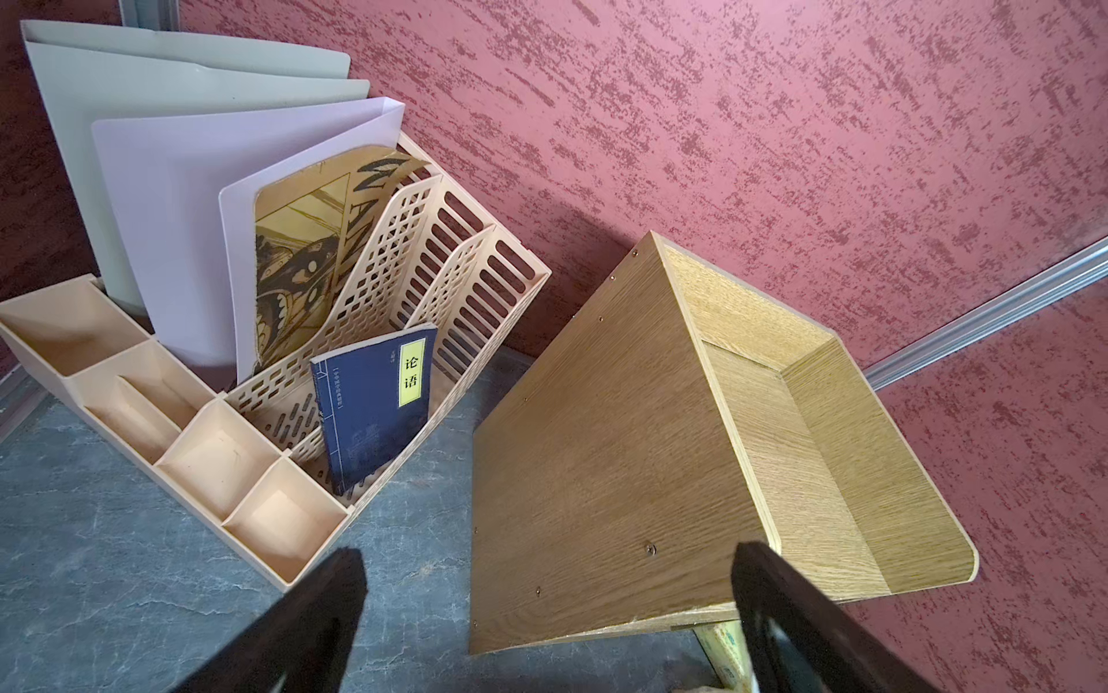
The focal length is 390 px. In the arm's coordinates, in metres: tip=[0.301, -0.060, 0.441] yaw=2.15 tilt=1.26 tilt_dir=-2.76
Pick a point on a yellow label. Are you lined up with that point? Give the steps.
Yellow label: pixel (413, 350)
Going straight down, the gripper lands at: (312, 679)
Error right in the image ≈ -0.014 m (measured in the arm's xy plane; from this camera angle, the point appears right of the landing spot)
Error up in the image ≈ 0.266 m
Image right, in the arm's axes = (cos(yaw), sin(yaw)) = (cos(2.15), sin(2.15)) = (-0.547, 0.837)
Image up, in the arm's axes = (-sin(yaw), cos(yaw)) = (-0.837, -0.547)
Move = error right × image right + error up × image up = -0.014 × (-0.547, 0.837) + 0.266 × (-0.837, -0.547) = (-0.215, -0.157) m
Goal = tip + move = (0.301, -0.060) + (-0.215, -0.157) = (0.086, -0.217) m
Length of the move = √((-0.215)² + (-0.157)²) = 0.266 m
Lined up (within 0.02 m)? 0.266 ≥ 0.02, so no
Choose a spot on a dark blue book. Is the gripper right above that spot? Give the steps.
Dark blue book: pixel (371, 379)
Going straight down, the gripper lands at: (312, 679)
Error right in the image ≈ -0.045 m (measured in the arm's xy plane; from this camera angle, the point appears right of the landing spot)
Error up in the image ≈ 0.229 m
Image right, in the arm's axes = (cos(yaw), sin(yaw)) = (cos(2.15), sin(2.15)) = (-0.547, 0.837)
Image up, in the arm's axes = (-sin(yaw), cos(yaw)) = (-0.837, -0.547)
Move = error right × image right + error up × image up = -0.045 × (-0.547, 0.837) + 0.229 × (-0.837, -0.547) = (-0.167, -0.163) m
Goal = tip + move = (0.301, -0.060) + (-0.167, -0.163) = (0.134, -0.223) m
Length of the move = √((-0.167)² + (-0.163)²) = 0.233 m
Lined up (within 0.02 m)? 0.233 ≥ 0.02, so no
